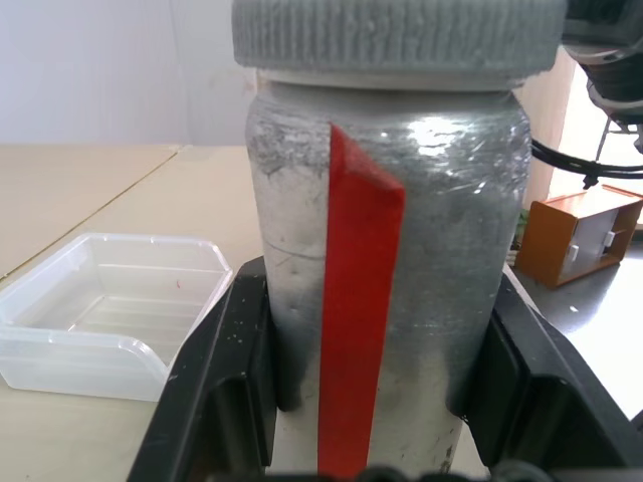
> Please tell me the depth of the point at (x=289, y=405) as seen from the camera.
About 75 mm.
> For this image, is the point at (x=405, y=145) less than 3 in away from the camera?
Yes.
